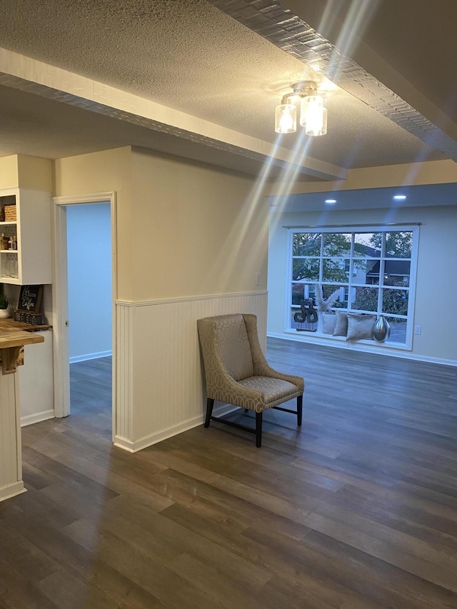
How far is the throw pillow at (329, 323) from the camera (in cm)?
791.4
